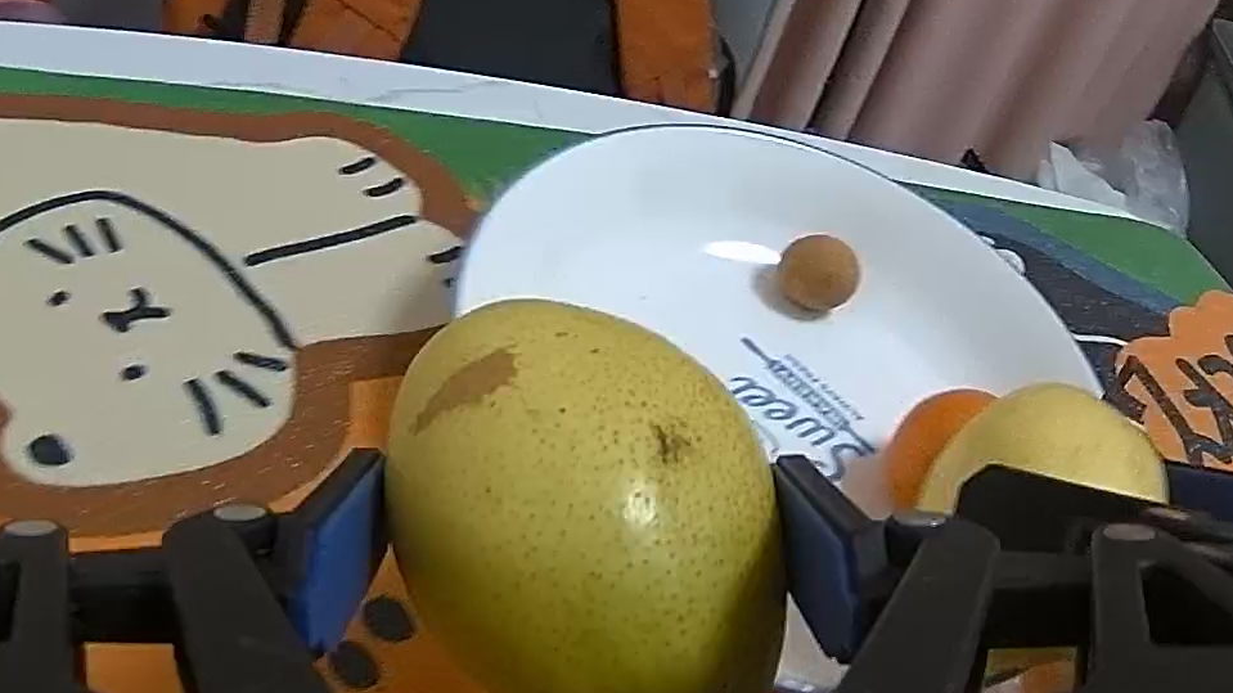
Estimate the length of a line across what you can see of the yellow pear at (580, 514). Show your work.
Actual size ~ 5.4 cm
Opposite edges: (389, 521), (774, 508)
Size in pixels = sqrt((774 - 389)**2 + (521 - 508)**2) = 385 px
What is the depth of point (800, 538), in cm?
12.4
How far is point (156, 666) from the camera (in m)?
0.182
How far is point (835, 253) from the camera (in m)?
0.313
